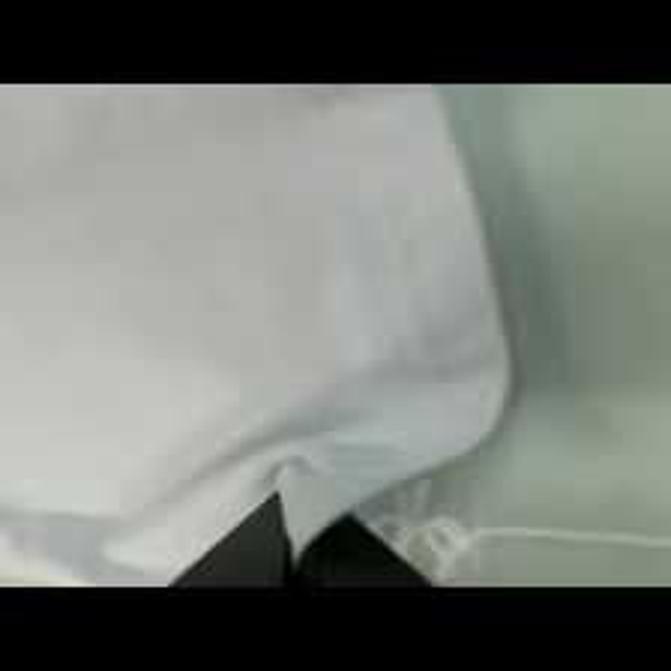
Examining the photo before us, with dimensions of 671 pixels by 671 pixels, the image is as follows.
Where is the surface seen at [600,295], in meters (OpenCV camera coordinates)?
(0.063, -0.016, 0.141)

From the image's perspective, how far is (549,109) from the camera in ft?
0.422

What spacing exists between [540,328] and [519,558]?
6.9 centimetres

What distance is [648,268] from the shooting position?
134 mm

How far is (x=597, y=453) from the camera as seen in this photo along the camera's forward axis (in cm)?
15.8

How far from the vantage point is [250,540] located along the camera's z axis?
15.3 cm

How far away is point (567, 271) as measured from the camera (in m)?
0.142

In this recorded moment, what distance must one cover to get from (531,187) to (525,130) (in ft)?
0.036

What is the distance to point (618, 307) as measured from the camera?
0.460 ft

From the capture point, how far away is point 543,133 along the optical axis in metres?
0.131

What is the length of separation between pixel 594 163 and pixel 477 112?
24 mm

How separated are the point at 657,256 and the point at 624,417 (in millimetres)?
37

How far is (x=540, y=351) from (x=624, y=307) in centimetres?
2.0

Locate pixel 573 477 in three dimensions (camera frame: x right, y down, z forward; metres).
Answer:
(0.068, 0.025, 0.165)

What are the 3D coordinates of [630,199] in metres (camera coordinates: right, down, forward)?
(0.064, -0.033, 0.130)

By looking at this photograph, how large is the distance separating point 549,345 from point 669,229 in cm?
3.3

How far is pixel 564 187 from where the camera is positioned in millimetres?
134

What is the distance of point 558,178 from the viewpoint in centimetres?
13.4
